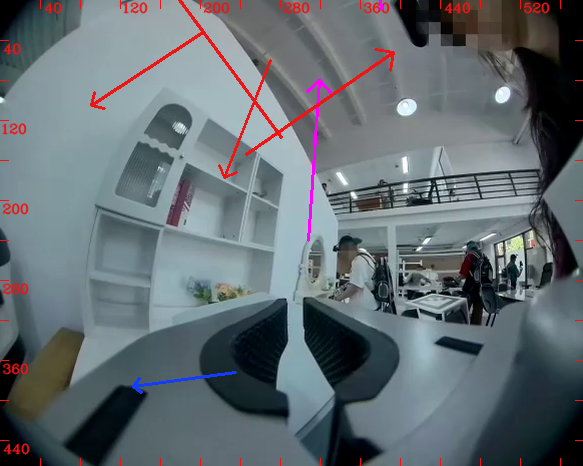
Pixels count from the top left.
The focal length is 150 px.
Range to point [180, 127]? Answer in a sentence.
In this image, the depth of point [180, 127] is roughly 1.8 feet.
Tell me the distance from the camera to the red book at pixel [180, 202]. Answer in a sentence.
The red book at pixel [180, 202] has a depth from the camera of 2.1 feet.
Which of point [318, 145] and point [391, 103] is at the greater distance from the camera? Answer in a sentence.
Of the pair point [318, 145] and point [391, 103], the one farther out is point [318, 145].
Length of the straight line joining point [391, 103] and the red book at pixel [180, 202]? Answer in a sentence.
Taking depth into account, point [391, 103] and the red book at pixel [180, 202] are 18.7 feet apart.
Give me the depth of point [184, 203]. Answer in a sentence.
The z-distance from the camera to point [184, 203] is 2.2 feet.
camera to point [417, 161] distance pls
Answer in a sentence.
Judging by eye, point [417, 161] is 14.2 feet from the camera.
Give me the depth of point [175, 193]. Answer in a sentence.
The distance between the lens and point [175, 193] is 2.1 feet.
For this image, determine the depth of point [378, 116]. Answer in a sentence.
The photo places point [378, 116] at a depth of 12.2 feet.
